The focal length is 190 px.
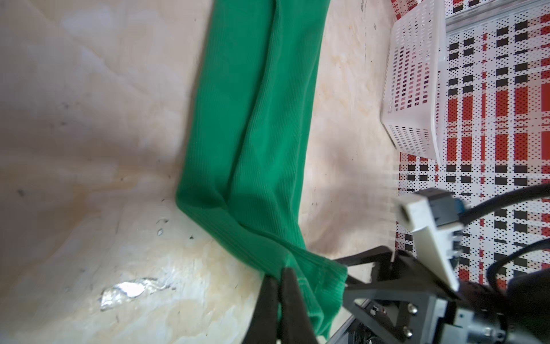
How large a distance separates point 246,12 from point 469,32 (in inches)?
31.73

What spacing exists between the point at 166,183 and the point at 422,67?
1.711ft

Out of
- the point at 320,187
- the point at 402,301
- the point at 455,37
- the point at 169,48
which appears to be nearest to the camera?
the point at 169,48

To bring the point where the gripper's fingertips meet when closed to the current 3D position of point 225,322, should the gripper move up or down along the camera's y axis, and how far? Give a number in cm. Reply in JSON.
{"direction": "down", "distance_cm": 7.1}

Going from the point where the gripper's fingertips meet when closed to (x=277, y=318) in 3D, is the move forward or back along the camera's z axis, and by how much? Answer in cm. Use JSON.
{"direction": "back", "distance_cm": 2.4}

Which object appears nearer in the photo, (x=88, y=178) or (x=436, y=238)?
(x=88, y=178)

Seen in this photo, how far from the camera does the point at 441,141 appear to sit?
0.566 m

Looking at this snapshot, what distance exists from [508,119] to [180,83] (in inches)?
31.61

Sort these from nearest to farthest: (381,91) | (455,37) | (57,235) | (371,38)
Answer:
(57,235), (371,38), (381,91), (455,37)

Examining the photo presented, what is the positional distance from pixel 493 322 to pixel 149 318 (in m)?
0.303

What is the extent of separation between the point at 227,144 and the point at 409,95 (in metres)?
0.439

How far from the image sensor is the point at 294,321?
6.3cm

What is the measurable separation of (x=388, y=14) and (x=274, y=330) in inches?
26.18

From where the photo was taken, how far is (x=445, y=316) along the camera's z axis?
177mm

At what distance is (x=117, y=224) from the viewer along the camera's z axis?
4.39 inches

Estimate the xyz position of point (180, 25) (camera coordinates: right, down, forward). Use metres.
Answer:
(-0.068, -0.092, 0.132)

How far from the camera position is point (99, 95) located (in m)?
0.104

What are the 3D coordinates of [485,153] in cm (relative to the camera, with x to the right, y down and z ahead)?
(58.8, -4.4, 55.1)

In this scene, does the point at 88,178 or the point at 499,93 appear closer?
the point at 88,178

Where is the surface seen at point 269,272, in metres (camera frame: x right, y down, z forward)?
(-0.004, 0.044, 0.089)

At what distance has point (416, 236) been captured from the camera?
0.216 m

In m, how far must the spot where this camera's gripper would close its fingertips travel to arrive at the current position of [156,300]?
0.091

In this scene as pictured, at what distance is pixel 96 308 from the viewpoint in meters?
0.105

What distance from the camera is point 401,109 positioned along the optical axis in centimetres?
42.5

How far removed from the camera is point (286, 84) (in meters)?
0.192

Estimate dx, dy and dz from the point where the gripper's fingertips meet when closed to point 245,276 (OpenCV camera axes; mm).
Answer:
(-31, 42, 86)

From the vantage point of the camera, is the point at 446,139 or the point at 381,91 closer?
the point at 381,91
